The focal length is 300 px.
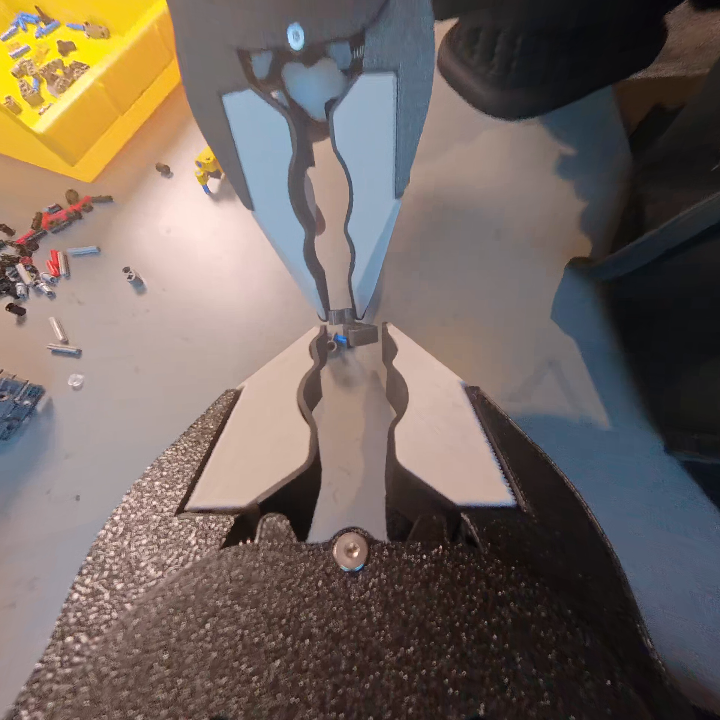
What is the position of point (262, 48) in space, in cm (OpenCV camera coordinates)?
(-3.4, -10.8, 10.5)

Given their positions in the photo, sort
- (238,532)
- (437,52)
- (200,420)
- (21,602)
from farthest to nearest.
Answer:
(437,52) > (21,602) > (200,420) > (238,532)

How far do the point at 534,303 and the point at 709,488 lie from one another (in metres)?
0.128

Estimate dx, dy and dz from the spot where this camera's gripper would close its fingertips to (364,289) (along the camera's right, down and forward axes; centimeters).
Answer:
(0.2, -2.3, 0.6)

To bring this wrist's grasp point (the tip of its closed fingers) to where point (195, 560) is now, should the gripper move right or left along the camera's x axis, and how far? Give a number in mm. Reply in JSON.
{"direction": "left", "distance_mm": 30}

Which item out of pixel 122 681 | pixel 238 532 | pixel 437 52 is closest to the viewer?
pixel 122 681

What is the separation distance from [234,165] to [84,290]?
191mm

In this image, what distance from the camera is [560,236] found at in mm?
213

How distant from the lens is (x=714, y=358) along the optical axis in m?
0.125

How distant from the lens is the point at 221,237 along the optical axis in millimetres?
237

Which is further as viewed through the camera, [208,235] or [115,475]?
[208,235]

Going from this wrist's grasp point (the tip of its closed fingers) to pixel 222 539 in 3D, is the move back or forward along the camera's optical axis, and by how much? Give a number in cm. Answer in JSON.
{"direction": "back", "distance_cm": 9.5}

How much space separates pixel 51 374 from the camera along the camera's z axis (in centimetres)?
21.0

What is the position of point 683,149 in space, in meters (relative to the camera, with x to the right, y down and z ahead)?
(0.168, -0.109, 0.156)

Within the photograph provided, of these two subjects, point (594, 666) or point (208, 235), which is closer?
point (594, 666)

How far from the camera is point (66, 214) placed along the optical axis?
250mm

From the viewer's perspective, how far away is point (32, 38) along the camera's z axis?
341 mm

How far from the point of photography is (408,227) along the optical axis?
0.743 ft

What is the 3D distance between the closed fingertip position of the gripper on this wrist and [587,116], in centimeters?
27.8

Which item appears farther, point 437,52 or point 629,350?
point 437,52

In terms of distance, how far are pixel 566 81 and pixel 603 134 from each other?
5.2 cm

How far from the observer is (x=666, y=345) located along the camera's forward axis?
146 millimetres

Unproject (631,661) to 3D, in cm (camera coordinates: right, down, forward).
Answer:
(3.9, 4.4, 4.4)

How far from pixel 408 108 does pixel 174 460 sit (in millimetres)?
140

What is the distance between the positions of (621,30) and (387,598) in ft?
1.331

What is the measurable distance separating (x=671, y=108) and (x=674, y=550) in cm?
31.9

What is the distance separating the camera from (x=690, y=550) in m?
0.149
